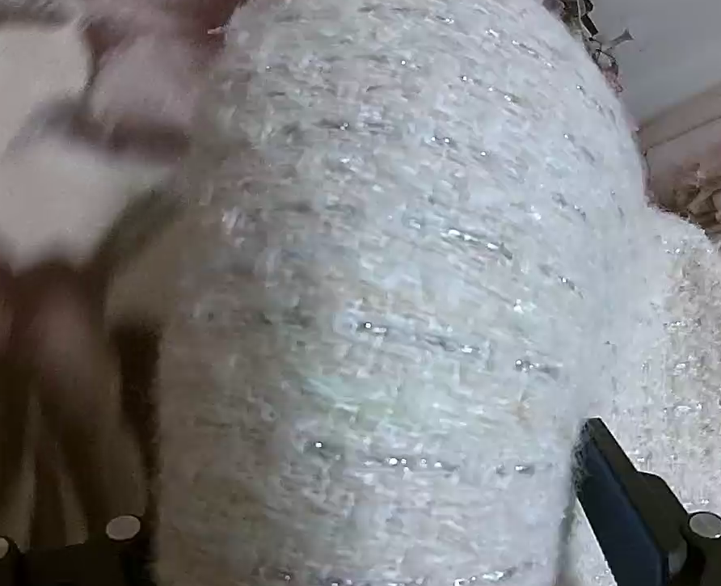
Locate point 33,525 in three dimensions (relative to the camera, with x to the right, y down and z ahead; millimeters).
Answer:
(-127, 87, 145)

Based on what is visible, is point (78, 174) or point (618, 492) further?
point (78, 174)

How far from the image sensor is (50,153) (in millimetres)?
194

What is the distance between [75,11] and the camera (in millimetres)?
216

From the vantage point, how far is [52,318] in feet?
0.58

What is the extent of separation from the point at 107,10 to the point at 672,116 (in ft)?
5.00

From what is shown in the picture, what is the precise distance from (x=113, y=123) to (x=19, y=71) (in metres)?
0.06

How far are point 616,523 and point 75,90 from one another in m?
0.28

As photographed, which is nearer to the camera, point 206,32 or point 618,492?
point 618,492

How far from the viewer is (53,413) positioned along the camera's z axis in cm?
16.7

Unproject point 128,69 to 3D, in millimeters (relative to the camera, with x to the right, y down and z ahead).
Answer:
(-130, -122, 235)

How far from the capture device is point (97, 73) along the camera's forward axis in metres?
0.22

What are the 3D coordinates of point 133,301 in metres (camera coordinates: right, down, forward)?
(-0.102, 0.004, 0.208)

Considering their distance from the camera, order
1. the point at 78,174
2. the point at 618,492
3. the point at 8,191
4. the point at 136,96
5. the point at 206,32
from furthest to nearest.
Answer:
the point at 206,32, the point at 136,96, the point at 78,174, the point at 8,191, the point at 618,492

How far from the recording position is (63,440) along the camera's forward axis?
166 mm

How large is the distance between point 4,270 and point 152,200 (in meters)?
0.08

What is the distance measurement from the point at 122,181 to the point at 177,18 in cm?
12.9

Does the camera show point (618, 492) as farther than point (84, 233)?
No

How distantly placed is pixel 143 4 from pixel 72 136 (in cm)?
11.3

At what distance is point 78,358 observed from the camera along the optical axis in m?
0.18

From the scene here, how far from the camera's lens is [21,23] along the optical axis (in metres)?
0.19

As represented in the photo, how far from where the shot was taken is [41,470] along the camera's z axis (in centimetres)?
15.6

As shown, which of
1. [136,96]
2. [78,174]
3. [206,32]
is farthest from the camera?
[206,32]
